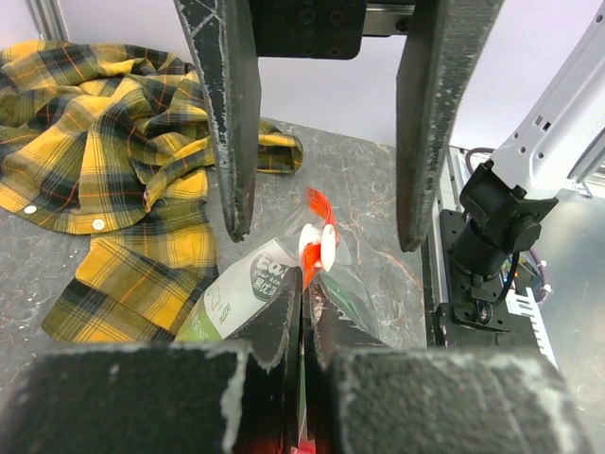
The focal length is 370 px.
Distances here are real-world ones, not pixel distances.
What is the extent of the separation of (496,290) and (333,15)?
42.8 centimetres

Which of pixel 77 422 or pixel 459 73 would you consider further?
pixel 459 73

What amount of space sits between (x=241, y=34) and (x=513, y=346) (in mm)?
445

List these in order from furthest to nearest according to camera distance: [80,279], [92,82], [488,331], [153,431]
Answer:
[92,82], [488,331], [80,279], [153,431]

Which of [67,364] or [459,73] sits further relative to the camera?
[459,73]

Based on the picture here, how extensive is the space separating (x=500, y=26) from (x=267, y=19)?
587mm

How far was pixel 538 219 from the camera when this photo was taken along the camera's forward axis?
38.6cm

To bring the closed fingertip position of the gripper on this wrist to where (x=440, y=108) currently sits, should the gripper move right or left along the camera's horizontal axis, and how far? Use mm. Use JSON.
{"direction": "right", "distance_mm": 35}

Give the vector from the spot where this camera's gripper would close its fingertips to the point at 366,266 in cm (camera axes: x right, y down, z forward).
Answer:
(7.6, 3.2, 32.3)

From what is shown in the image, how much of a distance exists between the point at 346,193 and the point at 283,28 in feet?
1.45

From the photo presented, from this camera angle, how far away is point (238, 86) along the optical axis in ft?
0.31

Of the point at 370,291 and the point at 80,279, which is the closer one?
the point at 80,279

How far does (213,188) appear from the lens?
52.8cm

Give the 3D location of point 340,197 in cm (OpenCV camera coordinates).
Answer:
(4.9, -4.4, 56.2)

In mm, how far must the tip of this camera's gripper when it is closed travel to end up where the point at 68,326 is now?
290

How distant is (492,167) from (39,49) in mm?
713

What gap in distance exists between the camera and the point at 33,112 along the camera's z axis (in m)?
0.53

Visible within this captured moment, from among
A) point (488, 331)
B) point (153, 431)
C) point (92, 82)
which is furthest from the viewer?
point (92, 82)

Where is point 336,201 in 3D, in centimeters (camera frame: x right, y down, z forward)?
(4.1, -3.6, 55.1)

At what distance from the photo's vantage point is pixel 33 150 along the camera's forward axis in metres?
0.46

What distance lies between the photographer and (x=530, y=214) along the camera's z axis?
0.38 m

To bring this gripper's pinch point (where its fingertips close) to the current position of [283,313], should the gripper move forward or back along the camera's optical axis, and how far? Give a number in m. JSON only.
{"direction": "back", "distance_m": 0.053}

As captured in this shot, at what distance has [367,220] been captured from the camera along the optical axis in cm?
53.4

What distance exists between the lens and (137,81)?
499 mm

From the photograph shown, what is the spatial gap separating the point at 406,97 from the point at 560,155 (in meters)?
0.31

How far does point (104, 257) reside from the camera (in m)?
0.33

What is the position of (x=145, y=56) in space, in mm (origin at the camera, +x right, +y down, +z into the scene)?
(-294, -307, 660)
